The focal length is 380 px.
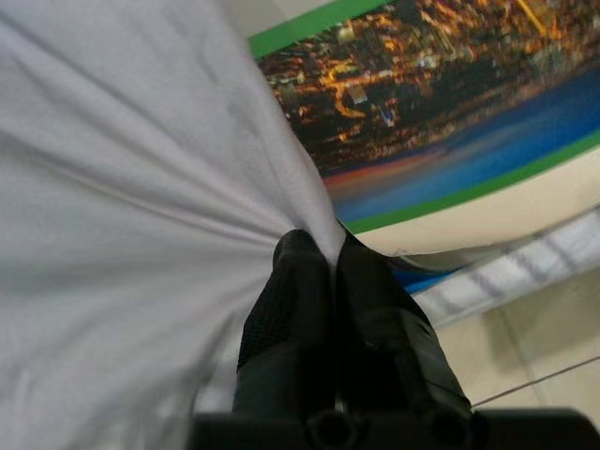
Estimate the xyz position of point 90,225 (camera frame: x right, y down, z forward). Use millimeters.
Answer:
(-62, 1, 113)

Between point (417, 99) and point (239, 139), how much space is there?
0.069m

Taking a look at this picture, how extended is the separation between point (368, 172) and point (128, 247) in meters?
0.080

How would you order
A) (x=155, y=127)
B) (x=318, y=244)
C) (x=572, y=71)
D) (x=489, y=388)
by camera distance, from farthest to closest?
(x=489, y=388), (x=572, y=71), (x=155, y=127), (x=318, y=244)

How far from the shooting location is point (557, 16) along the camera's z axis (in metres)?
0.130

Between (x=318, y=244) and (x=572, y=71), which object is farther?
(x=572, y=71)

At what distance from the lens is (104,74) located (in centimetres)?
10.4

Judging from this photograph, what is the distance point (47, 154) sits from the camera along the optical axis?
0.110 meters

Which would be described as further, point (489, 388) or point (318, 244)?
point (489, 388)

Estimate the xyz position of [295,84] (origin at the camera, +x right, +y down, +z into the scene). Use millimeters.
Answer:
(-1, -46, 127)

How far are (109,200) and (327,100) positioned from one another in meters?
0.077

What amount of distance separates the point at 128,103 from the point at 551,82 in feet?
0.444

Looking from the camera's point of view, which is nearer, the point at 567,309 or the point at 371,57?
the point at 371,57

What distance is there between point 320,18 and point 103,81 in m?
0.075

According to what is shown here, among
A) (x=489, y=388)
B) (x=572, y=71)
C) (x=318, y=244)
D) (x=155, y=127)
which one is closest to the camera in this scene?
(x=318, y=244)

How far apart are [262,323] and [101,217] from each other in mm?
72

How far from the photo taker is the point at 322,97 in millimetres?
131

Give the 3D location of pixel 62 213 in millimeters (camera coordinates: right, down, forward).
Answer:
(-70, -2, 113)

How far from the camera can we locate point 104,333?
0.119m

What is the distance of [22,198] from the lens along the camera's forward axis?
4.44 inches

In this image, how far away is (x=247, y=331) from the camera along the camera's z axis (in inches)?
2.69

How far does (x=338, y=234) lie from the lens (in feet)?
0.279

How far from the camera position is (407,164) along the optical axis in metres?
0.132
